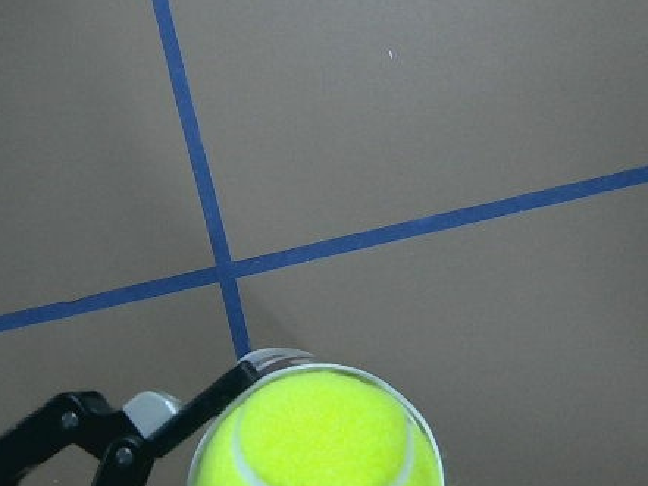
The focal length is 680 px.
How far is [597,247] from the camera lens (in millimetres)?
429

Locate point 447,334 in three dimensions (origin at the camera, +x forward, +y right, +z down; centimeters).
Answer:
(42.2, 7.5, 5.5)

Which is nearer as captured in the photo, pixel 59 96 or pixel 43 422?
pixel 43 422

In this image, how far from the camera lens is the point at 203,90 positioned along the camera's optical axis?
421mm

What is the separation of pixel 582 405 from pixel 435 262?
4.82 inches

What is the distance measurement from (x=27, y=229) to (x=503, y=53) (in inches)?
12.54

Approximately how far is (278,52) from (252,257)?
131mm

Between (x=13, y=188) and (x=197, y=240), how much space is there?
121mm

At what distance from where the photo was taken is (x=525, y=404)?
423 mm

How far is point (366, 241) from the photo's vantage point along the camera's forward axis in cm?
42.2

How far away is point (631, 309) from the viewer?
42.8 cm

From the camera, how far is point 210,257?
0.417 m

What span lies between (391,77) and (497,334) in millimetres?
172

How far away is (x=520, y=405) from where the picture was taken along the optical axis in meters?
0.422

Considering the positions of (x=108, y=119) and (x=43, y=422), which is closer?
(x=43, y=422)

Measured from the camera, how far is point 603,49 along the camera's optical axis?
435 mm

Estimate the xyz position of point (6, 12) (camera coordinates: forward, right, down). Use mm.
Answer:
(417, -204, -148)

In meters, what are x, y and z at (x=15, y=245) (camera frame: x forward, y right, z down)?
(0.411, -0.193, 0.002)

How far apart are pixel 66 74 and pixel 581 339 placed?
0.359m

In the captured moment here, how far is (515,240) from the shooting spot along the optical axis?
427 mm
